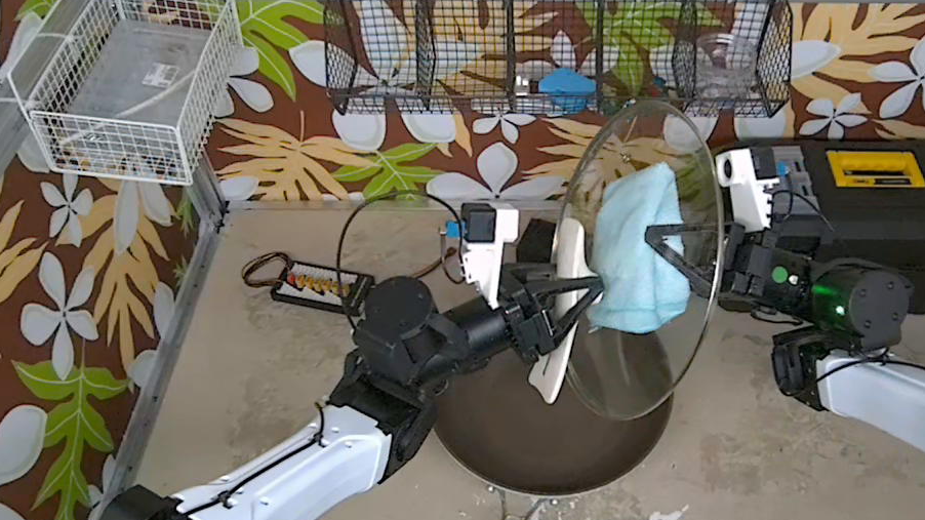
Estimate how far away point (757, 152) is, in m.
0.698
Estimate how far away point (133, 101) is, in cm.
84.1
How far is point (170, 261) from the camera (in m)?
1.144
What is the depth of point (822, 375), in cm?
68.2
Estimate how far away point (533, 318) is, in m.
0.672
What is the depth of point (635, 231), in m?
0.686
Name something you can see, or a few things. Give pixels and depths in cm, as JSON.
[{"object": "dark frying pan", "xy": [528, 447], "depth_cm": 90.7}, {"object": "black parallel charging board", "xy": [304, 284], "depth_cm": 110.8}, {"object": "black wire basket", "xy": [515, 31], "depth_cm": 98.6}]
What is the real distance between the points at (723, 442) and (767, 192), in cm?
38.6
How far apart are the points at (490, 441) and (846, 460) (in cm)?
45.5
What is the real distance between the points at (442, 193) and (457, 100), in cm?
19.0
